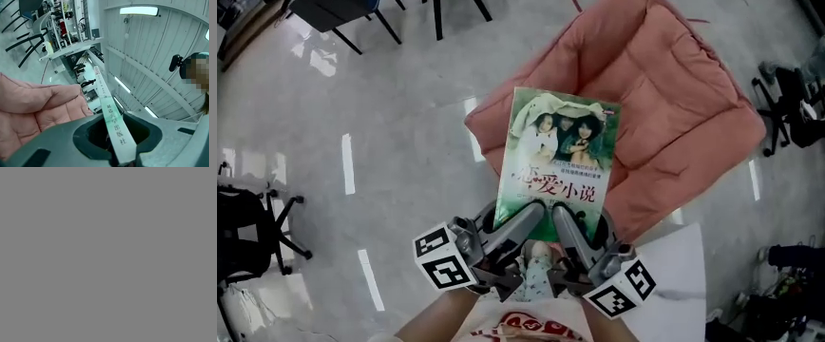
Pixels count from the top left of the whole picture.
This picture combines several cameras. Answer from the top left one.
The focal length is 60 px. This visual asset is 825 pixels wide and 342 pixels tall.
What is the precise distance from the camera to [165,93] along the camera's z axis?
1534 millimetres

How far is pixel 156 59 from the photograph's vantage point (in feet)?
4.664

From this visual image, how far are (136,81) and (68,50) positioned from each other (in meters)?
3.352

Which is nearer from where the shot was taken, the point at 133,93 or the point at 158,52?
the point at 158,52

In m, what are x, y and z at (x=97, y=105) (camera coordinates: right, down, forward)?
(-0.553, 1.681, 4.766)

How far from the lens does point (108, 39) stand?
2967 millimetres

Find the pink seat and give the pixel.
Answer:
[26, 109]

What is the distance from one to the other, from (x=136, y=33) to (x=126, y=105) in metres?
4.750

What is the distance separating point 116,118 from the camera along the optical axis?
0.072 metres

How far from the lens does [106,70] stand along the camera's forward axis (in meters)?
4.661

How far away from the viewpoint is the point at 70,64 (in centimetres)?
462.6

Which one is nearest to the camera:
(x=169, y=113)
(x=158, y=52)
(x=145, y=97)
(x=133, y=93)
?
(x=158, y=52)

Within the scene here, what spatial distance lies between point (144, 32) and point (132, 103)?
12.569 feet

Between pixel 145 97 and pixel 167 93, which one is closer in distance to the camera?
pixel 167 93

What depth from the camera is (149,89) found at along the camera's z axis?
2.172 meters

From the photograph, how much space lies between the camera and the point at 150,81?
6.395 ft

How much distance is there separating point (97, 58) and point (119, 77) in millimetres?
2481

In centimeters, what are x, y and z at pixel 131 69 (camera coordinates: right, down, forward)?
(119.1, -64.1, 255.5)
